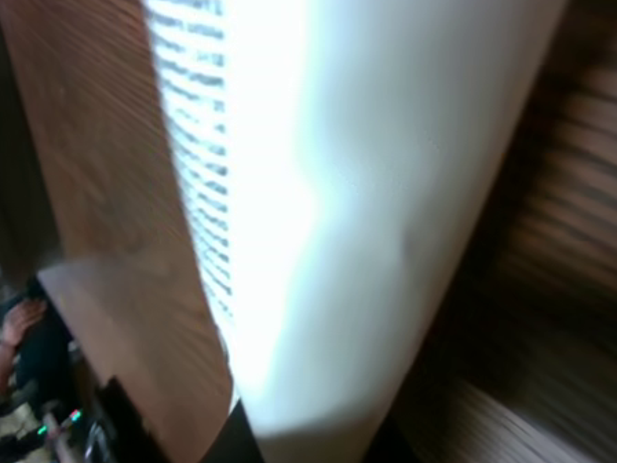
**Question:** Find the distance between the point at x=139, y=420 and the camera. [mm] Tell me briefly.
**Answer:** It's roughly 333 millimeters from the lens.

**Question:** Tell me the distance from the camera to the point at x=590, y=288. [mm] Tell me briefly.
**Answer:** The depth is 67 millimeters.

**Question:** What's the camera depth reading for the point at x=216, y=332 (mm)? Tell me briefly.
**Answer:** Roughly 175 millimeters from the viewpoint.

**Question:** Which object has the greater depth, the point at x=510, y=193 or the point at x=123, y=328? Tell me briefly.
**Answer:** Probably the point at x=123, y=328.

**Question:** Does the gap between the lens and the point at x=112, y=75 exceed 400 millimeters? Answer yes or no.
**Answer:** No.

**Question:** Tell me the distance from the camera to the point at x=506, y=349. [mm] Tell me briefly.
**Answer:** The camera is 81 millimeters from the point at x=506, y=349.

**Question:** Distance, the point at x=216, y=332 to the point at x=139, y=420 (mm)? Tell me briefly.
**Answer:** Estimated: 207 millimeters.

